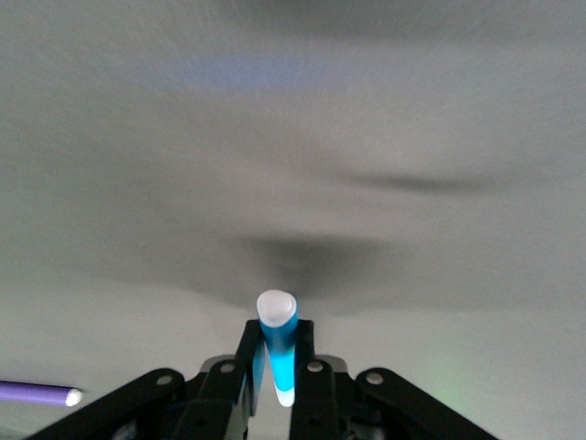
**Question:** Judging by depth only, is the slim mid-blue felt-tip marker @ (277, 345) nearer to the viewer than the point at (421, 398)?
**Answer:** No

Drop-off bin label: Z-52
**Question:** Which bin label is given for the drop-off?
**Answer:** Z-52

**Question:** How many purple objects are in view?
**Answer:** One

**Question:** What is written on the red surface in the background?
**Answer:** The background surface is grey, not red, and no writing can be seen on it.

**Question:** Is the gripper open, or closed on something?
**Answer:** Closed on an object

